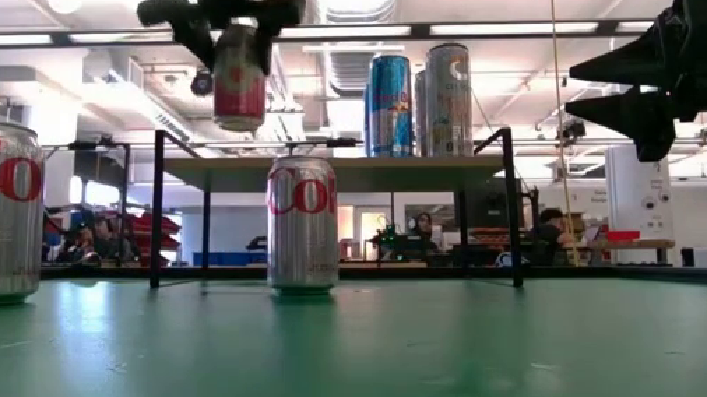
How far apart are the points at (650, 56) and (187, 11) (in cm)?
47.1
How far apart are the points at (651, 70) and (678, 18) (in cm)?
8.9
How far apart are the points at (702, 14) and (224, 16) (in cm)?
43.8
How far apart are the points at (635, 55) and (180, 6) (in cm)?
46.8
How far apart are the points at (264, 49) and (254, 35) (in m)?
0.022
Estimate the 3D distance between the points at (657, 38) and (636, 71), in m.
0.032
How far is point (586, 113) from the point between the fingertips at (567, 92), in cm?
3.2
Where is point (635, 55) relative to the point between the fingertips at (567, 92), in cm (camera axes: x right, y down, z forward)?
3.4, -2.1, -4.7
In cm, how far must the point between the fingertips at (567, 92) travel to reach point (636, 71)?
6.6
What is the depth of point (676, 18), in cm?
42.0
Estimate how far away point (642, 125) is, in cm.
44.1
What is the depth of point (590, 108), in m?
0.461
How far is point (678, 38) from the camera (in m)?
0.369
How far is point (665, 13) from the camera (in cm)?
42.9
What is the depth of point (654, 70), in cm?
37.8
